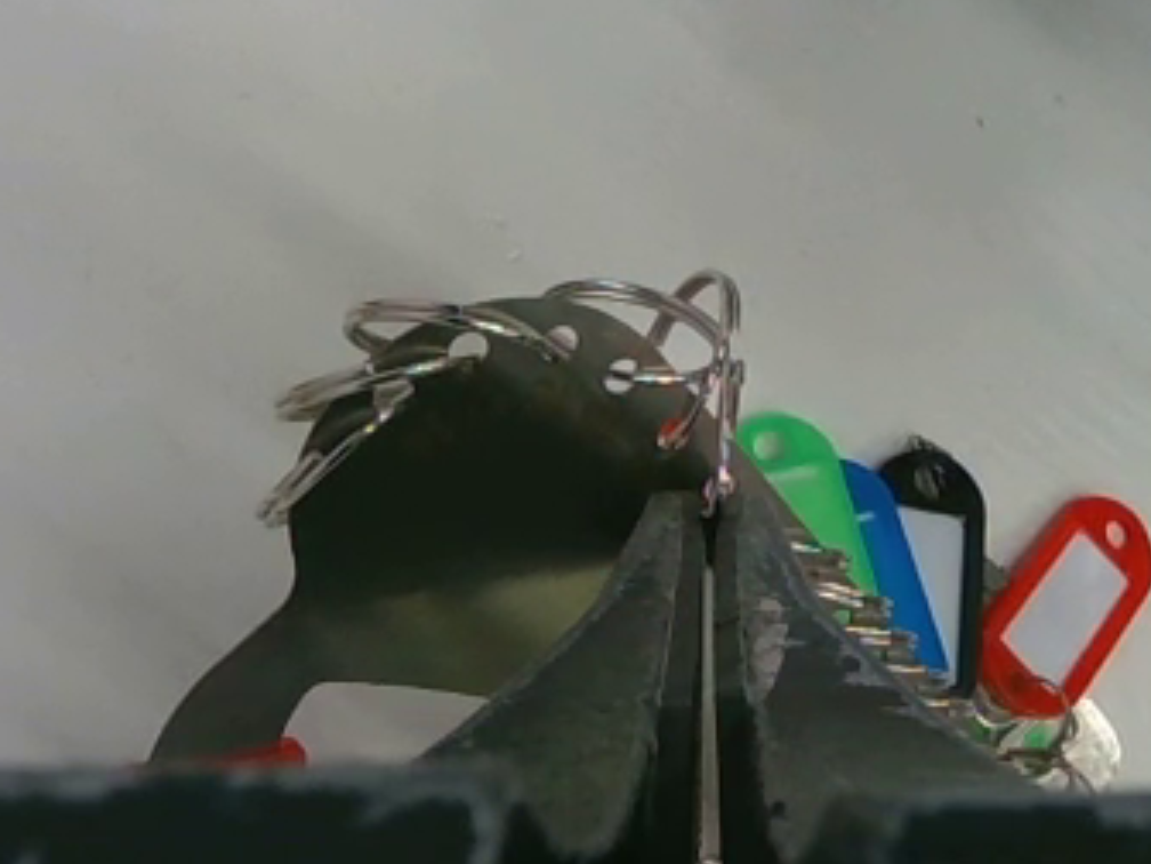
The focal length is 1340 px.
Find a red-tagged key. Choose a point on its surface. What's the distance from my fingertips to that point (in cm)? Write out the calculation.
Where the fingertips would meet: pixel (709, 520), depth: about 14.9 cm
Red-tagged key: pixel (1077, 588), depth: about 24.7 cm
Ahead = object depth - fingertip depth = 24.7 - 14.9 = 9.8 cm
Right of the fingertips: about 6.6 cm
Down from the fingertips: about 2.5 cm
Total distance = sqrt(ahead^2 + right^2 + down^2) = sqrt(9.8^2 + 6.6^2 + 2.5^2) = 12.1 cm
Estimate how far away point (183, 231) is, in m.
0.213
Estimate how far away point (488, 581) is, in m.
0.173
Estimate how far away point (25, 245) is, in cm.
20.5
